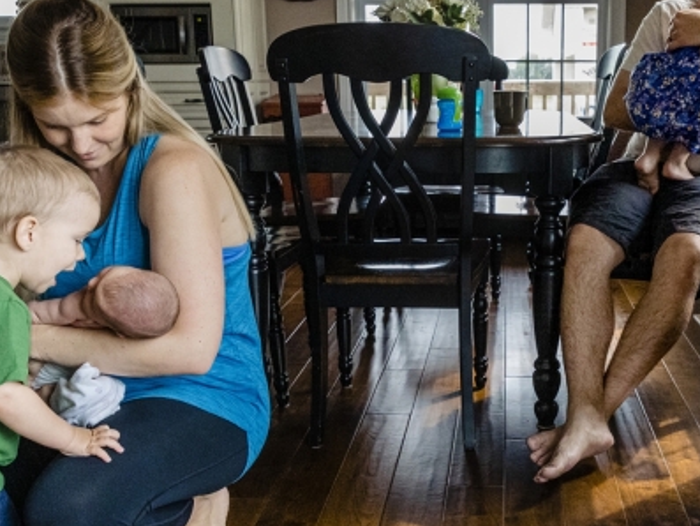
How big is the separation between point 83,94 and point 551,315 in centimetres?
132

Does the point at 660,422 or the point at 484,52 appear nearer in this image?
the point at 484,52

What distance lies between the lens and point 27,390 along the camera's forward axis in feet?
4.33

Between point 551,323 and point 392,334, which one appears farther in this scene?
point 392,334

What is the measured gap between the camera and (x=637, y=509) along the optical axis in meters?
1.97

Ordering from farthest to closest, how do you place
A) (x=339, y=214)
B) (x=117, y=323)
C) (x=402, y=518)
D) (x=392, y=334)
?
(x=392, y=334) > (x=339, y=214) > (x=402, y=518) > (x=117, y=323)

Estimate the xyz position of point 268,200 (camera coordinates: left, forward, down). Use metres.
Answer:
(0.27, 3.21, -0.21)

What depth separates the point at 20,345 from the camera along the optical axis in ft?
4.31

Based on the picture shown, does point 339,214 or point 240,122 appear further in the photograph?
point 240,122

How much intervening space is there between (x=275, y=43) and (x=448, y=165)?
514 mm

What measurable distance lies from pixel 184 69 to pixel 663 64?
12.3 feet

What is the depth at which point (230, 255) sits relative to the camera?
162cm

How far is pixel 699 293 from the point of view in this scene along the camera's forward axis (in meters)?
2.25

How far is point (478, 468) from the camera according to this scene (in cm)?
223

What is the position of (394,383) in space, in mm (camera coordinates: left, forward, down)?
(-135, 2882, 368)

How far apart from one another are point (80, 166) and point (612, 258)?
4.22 feet

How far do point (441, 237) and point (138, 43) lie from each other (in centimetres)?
329

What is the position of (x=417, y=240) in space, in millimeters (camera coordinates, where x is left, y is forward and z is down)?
(-168, 2380, -54)

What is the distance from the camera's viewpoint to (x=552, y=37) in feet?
18.6

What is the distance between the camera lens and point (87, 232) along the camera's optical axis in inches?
56.9

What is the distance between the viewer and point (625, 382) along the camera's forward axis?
222 cm

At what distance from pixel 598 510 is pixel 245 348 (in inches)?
33.7

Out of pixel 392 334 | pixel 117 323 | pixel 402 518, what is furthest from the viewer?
pixel 392 334
